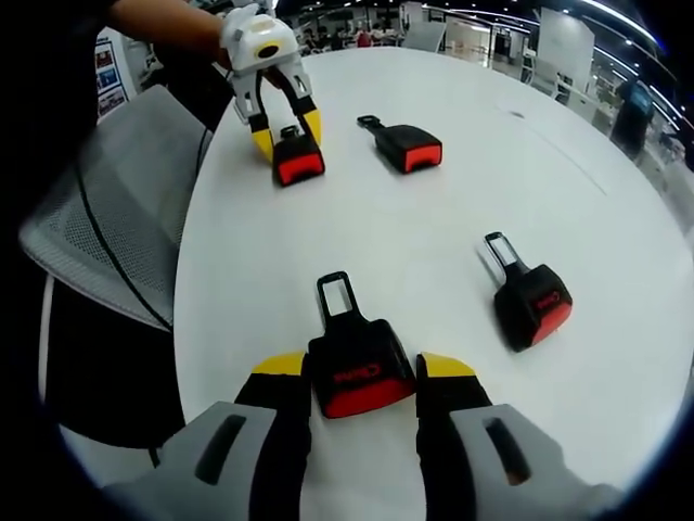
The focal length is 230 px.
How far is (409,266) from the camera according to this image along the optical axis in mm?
164

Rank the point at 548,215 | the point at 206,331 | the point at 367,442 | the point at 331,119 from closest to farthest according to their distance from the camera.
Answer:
the point at 367,442 < the point at 206,331 < the point at 548,215 < the point at 331,119

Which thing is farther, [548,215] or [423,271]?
[548,215]

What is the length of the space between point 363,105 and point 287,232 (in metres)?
0.32

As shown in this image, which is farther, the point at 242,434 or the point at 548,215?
the point at 548,215

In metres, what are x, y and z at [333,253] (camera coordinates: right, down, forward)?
(-0.016, -0.002, 0.176)

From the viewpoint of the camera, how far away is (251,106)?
211 mm

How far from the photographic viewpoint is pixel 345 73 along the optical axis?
22.53 inches

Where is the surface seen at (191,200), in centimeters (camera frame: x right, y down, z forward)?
(-22.3, -7.7, 25.0)

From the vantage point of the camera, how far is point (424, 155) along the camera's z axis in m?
0.21

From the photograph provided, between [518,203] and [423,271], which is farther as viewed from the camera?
[518,203]

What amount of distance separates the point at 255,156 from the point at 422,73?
0.61 m

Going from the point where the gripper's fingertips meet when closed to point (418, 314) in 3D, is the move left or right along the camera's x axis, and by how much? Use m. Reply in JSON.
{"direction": "right", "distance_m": 0.038}

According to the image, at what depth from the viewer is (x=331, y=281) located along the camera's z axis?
16.2cm

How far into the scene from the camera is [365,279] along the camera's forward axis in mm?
162

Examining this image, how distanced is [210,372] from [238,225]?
0.14 meters

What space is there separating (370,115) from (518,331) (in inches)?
13.24

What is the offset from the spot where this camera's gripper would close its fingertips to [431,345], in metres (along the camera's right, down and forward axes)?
(0.044, -0.006, 0.005)

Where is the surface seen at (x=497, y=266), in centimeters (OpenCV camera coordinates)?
(11.2, 0.8, 15.6)

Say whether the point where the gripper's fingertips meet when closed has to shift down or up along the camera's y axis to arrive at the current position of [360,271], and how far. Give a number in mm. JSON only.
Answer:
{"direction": "up", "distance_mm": 51}

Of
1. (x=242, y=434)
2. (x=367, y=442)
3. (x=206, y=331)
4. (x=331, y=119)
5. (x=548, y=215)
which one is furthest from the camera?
(x=331, y=119)

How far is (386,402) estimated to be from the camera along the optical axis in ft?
0.32

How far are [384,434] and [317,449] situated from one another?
0.04m

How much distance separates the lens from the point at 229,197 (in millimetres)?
237

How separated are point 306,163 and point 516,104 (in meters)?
0.62

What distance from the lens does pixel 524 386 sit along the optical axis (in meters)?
0.10

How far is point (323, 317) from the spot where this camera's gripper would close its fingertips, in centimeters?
3.9
